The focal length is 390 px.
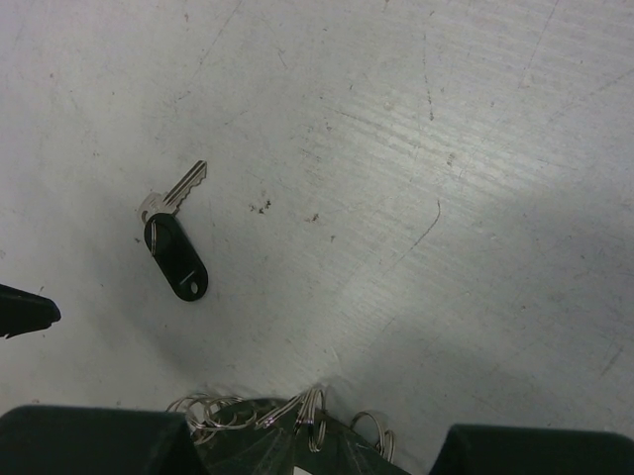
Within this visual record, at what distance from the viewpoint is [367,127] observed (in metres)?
0.141

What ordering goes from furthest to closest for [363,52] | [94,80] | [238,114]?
1. [94,80]
2. [238,114]
3. [363,52]

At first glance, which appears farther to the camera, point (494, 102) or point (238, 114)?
point (238, 114)

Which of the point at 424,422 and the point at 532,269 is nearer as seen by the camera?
the point at 532,269

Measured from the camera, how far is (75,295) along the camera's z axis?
0.230 metres

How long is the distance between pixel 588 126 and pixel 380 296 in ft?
0.274

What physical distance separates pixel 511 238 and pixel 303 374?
96 mm

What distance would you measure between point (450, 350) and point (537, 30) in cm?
10.5

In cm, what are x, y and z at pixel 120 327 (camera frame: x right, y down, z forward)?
(-10.7, 5.0, 21.4)

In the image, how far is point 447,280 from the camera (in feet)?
0.436

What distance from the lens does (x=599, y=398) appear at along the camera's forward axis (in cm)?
11.6

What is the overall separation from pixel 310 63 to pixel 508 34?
0.224 ft

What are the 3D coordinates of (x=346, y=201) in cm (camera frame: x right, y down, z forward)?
(1.2, -1.3, 14.7)

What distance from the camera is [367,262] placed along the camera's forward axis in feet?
0.478

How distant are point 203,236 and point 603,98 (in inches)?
6.13

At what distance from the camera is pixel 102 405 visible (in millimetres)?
228

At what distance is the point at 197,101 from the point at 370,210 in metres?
0.095

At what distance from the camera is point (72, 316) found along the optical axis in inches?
9.19

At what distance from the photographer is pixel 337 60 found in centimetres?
14.3

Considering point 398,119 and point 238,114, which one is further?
point 238,114

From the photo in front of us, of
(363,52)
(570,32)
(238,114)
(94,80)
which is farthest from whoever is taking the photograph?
(94,80)

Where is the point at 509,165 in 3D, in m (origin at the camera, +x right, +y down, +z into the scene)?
(0.061, -0.022, 0.121)

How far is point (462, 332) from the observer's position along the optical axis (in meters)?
0.132
